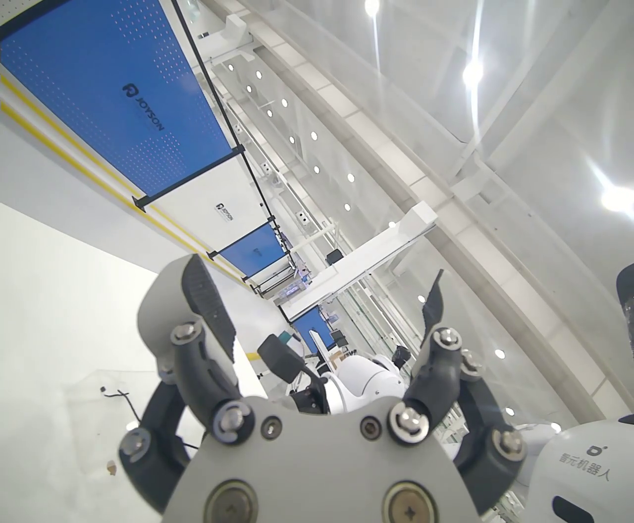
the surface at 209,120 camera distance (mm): 1943
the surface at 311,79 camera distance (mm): 4995
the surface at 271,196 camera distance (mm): 5836
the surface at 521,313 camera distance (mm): 4109
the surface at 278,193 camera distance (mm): 5884
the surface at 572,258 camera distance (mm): 3427
